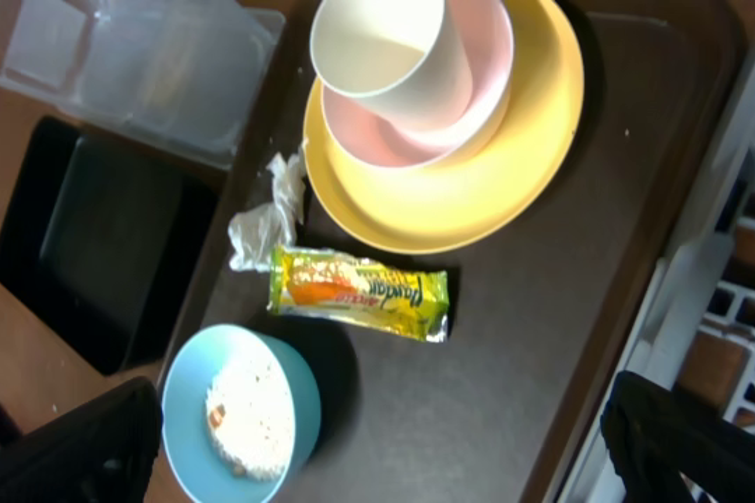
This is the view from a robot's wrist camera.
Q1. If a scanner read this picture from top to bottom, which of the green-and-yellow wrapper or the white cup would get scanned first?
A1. The white cup.

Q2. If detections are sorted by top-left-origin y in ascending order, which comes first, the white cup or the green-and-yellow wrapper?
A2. The white cup.

